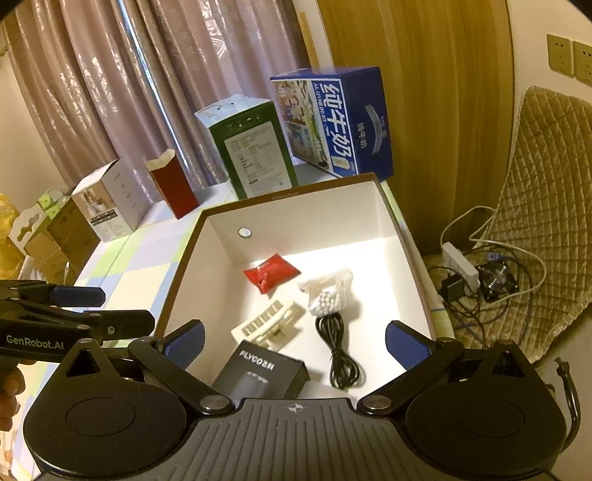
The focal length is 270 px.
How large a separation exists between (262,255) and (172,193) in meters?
0.310

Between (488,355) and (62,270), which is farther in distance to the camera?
(62,270)

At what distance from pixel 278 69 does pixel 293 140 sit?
816 mm

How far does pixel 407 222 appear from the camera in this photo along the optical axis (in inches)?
29.82

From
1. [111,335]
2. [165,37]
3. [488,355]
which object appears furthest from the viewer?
[165,37]

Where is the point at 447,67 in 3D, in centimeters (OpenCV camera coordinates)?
(35.3, -43.9, 46.1)

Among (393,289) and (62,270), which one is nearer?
(393,289)

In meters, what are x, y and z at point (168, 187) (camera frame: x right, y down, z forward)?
(-0.288, -0.157, 0.570)

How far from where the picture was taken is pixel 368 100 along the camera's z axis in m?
0.404

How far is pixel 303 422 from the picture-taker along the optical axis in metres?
0.051

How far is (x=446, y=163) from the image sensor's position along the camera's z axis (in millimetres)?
636

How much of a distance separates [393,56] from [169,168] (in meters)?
0.554

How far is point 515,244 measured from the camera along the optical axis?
0.573 m

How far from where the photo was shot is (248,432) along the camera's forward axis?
0.048 metres

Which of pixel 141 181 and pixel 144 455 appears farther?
pixel 141 181

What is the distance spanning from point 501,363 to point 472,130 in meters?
0.737

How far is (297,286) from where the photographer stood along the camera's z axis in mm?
385

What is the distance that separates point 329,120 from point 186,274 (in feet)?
1.192

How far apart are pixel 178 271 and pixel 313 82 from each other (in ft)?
1.278

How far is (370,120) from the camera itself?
0.423m

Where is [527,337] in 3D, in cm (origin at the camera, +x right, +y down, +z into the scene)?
(57.3, 20.0, 48.3)

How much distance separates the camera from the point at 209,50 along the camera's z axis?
103.2 centimetres

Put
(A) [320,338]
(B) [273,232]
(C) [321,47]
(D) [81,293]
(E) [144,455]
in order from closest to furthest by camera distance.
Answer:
(E) [144,455]
(D) [81,293]
(A) [320,338]
(B) [273,232]
(C) [321,47]
